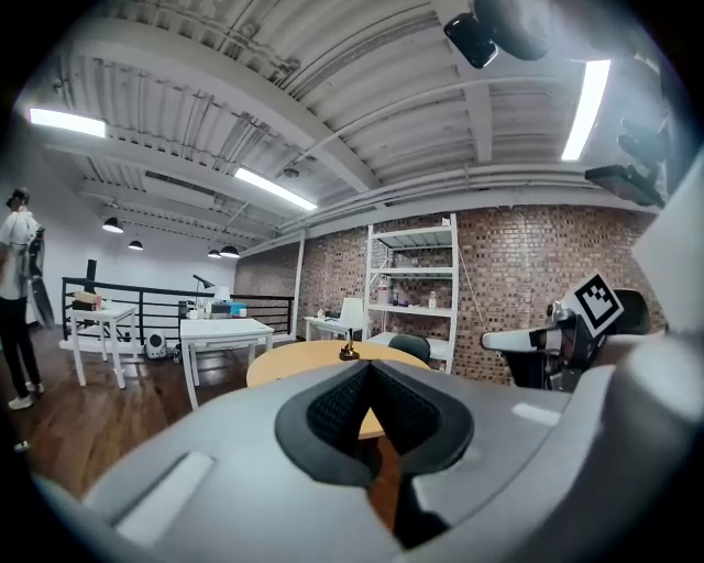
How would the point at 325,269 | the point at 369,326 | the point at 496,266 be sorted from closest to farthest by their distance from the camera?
1. the point at 496,266
2. the point at 369,326
3. the point at 325,269

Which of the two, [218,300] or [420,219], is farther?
[420,219]

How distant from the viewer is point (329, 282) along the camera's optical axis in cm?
319.4

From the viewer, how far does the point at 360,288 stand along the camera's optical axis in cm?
277.7

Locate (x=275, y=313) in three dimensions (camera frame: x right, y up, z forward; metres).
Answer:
(-1.914, -0.890, 3.711)

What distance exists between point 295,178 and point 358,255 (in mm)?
1723

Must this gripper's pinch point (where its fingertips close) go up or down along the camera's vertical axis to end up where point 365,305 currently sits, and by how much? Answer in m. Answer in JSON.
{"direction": "down", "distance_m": 0.277}

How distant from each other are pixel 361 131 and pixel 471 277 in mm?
2209

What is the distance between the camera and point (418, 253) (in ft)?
7.426

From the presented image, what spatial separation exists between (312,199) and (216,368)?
337.2cm

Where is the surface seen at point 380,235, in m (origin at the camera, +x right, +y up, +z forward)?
(0.298, 0.494, 1.935)

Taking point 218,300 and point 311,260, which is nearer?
point 218,300

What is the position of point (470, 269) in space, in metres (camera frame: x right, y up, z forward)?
(1.441, 0.089, 1.833)

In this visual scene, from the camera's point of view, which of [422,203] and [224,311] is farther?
[422,203]

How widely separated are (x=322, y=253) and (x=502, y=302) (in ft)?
10.285

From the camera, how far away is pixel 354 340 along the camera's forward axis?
2.677 meters

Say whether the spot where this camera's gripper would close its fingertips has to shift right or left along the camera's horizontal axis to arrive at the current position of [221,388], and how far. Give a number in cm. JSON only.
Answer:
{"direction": "left", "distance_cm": 150.1}

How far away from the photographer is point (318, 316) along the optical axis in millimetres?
2317

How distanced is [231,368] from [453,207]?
3.836 m

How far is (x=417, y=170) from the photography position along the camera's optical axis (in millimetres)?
2127

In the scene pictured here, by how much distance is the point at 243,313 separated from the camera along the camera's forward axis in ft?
6.044

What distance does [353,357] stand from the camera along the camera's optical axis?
95.0cm

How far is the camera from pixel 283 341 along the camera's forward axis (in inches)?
129.80

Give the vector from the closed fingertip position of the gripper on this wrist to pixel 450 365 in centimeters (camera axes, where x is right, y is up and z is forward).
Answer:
(89.0, -78.5, 121.8)

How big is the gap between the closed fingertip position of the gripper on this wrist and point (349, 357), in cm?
93.9

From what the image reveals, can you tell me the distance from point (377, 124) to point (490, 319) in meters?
2.592

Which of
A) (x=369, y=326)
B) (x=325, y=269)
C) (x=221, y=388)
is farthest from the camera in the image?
(x=325, y=269)
